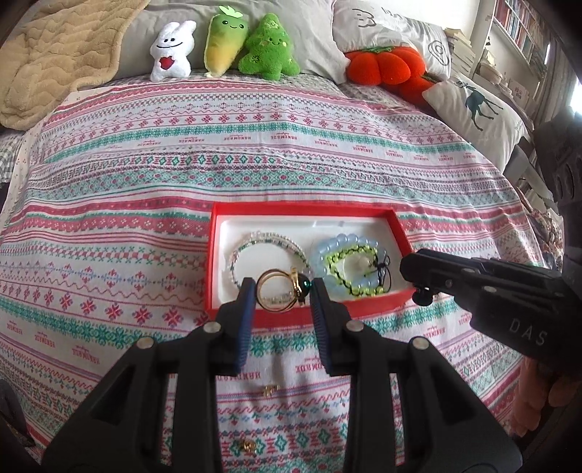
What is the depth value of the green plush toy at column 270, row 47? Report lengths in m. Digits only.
0.418
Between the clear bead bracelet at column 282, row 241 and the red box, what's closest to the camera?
red box
